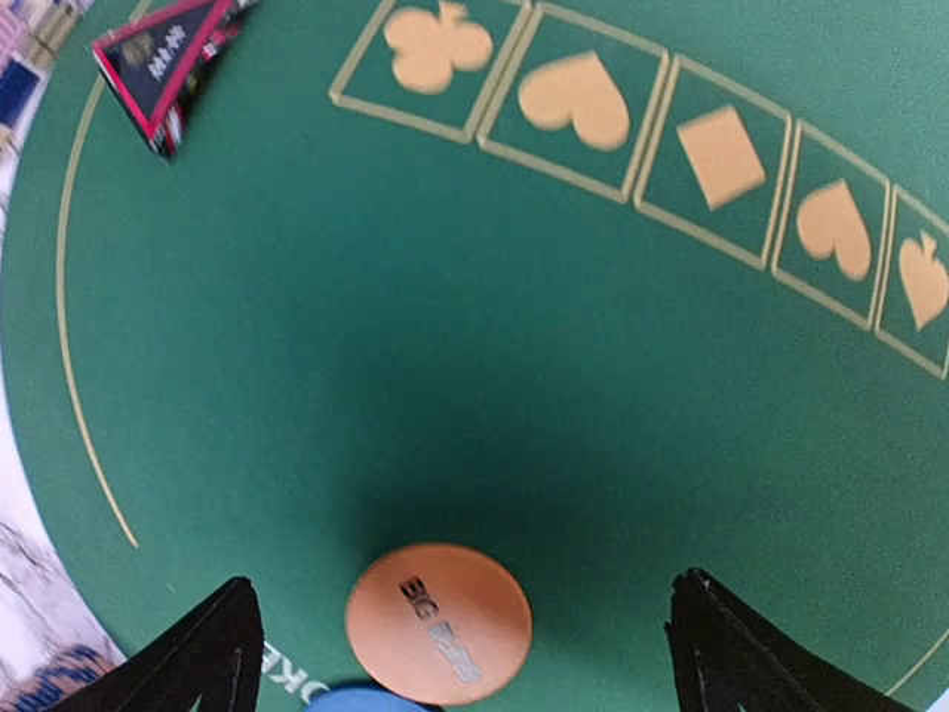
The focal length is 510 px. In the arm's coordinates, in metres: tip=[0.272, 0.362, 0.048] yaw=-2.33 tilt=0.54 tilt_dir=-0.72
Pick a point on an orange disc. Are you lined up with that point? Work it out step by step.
Orange disc: pixel (439, 623)
Spot straight below the gripper: (469, 567)
Gap right in the picture ≈ -0.008 m
Gap up in the picture ≈ -0.016 m
Picture right, in the arm's axes = (cos(yaw), sin(yaw)) = (cos(-2.33), sin(-2.33)) = (-0.688, -0.725)
Picture up, in the arm's axes = (-sin(yaw), cos(yaw)) = (0.725, -0.688)
Move = gap right × picture right + gap up × picture up = -0.008 × (-0.688, -0.725) + (-0.016) × (0.725, -0.688) = (-0.006, 0.017) m
Goal = tip + move = (0.272, 0.362) + (-0.006, 0.017) = (0.266, 0.379) m
Distance to move = √((-0.006)² + 0.017²) = 0.018 m
Lined up (within 0.02 m)? 0.018 < 0.02, so yes
